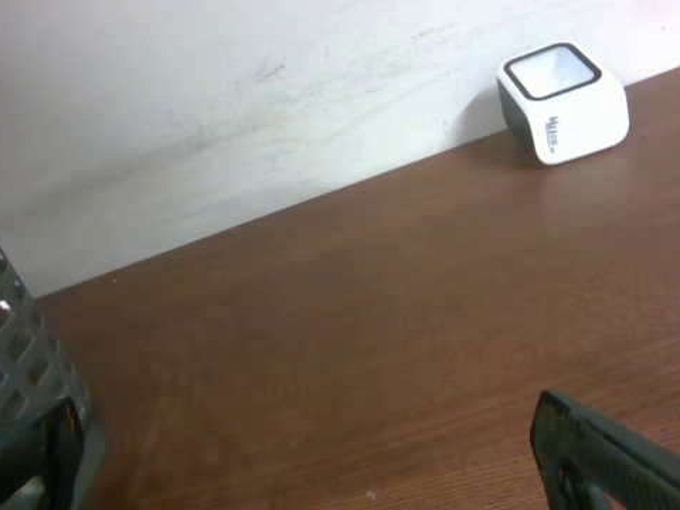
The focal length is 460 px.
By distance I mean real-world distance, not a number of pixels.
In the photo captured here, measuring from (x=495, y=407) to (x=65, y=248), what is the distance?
0.630 metres

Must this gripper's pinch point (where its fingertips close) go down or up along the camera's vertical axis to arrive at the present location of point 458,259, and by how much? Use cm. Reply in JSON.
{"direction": "up", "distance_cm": 3.0}

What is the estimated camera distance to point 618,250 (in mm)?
359

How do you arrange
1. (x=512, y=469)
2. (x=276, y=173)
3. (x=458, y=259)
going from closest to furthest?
(x=512, y=469)
(x=458, y=259)
(x=276, y=173)

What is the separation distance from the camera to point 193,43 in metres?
0.532

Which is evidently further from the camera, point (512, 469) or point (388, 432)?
point (388, 432)

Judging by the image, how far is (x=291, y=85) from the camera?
0.565 m

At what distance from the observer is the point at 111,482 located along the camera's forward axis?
0.329 meters

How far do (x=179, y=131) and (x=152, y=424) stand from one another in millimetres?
372

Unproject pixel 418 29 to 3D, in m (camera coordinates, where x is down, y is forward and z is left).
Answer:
(-0.265, 0.545, -0.092)

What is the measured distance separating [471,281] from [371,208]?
19.6 cm

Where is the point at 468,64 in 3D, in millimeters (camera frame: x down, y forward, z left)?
(-232, 570, -155)

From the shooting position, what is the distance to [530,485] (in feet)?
0.782

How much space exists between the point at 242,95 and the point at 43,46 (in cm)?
24.1

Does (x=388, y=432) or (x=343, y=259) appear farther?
(x=343, y=259)

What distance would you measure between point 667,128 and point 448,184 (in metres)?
0.218

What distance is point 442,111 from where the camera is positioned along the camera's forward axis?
1.956ft

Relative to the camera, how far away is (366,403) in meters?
0.316

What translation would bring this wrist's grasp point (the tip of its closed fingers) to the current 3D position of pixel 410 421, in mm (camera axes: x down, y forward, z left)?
(71, 198, -51)

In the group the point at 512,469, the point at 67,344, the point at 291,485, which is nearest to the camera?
the point at 512,469

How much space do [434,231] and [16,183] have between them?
0.558 m

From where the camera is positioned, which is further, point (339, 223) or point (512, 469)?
point (339, 223)

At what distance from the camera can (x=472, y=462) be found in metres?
0.257

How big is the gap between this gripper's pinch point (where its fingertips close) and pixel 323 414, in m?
0.237

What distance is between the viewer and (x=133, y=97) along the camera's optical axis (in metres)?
0.557

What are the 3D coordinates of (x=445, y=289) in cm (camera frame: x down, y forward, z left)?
(2.9, 38.7, -8.7)

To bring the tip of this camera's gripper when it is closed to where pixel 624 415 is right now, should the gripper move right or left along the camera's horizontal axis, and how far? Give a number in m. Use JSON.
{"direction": "right", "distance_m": 0.158}
